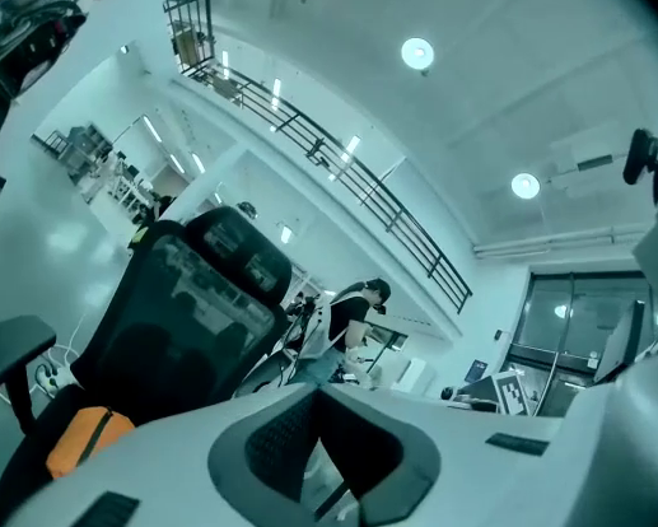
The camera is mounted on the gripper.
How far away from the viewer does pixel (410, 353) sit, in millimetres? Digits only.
4183
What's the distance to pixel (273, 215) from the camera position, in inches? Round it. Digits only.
175
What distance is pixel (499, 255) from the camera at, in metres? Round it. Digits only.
3.62
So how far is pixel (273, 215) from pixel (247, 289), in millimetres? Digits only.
4202
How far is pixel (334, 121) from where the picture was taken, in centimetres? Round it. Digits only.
431
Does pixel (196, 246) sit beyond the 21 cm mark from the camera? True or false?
true
